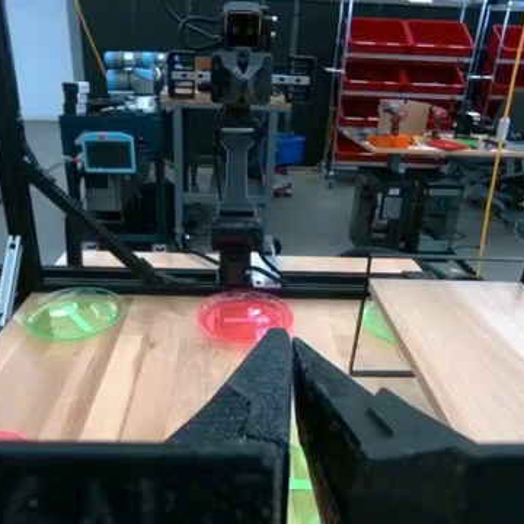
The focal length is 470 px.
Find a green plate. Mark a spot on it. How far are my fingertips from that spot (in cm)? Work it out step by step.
Where the fingertips would meet: pixel (283, 342), depth ~ 10.9 cm
Green plate: pixel (72, 313), depth ~ 74.1 cm
Forward = object depth - fingertip depth = 74.1 - 10.9 = 63.2 cm
Right of the fingertips ~ -27.4 cm
Down from the fingertips ~ 6.2 cm
Total distance = sqrt(forward**2 + right**2 + down**2) = sqrt(63.2**2 + (-27.4)**2 + 6.2**2) = 69.2 cm
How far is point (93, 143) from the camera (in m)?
2.490
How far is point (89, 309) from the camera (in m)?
0.751
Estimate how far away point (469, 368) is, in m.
0.410
